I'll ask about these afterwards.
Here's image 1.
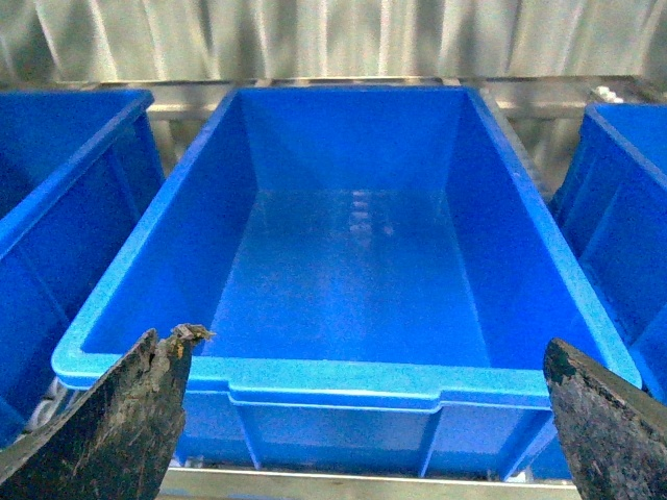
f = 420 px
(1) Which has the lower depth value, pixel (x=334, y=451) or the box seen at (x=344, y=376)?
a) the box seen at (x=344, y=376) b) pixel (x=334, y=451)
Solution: a)
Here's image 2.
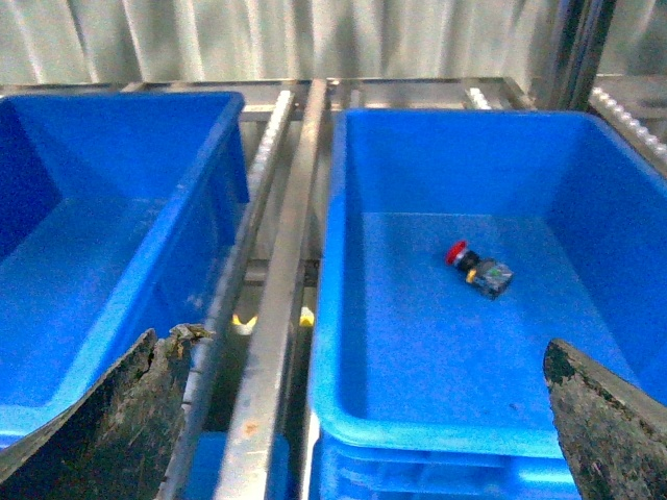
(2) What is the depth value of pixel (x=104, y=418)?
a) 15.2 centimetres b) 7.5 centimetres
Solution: b)
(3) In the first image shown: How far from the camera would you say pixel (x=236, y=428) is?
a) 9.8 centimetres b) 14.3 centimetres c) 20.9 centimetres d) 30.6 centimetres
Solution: d)
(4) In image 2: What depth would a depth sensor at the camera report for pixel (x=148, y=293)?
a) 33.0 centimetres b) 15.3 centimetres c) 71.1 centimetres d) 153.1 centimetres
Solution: a)
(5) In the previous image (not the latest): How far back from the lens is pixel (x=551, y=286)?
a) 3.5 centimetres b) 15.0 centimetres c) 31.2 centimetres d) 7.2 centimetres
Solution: c)
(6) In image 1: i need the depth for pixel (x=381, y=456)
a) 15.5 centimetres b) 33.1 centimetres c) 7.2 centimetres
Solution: b)
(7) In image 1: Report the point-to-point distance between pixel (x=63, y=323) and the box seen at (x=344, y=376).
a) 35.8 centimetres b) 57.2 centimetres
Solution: a)
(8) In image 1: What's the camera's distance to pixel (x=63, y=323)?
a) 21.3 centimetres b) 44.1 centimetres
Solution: b)
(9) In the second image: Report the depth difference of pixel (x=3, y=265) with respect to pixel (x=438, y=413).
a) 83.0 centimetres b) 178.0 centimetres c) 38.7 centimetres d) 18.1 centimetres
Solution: d)
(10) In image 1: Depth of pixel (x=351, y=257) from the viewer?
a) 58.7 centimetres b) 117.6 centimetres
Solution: a)
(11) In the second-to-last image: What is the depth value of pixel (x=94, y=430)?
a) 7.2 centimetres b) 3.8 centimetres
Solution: a)
